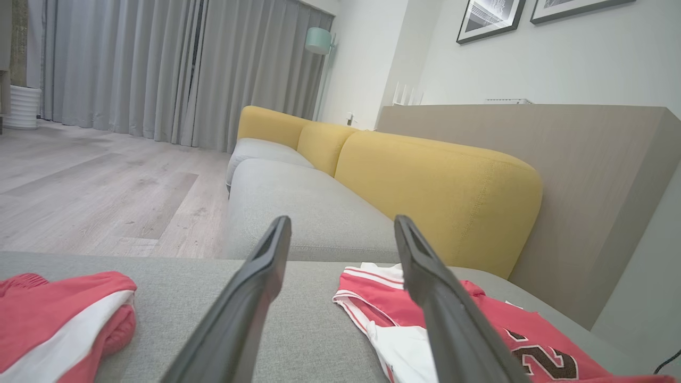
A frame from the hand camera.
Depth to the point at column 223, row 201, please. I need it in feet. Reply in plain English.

I'd say 5.5ft.

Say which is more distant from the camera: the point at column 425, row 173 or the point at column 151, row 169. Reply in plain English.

Farther: the point at column 151, row 169

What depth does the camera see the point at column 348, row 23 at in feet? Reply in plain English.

I'd estimate 9.1ft.

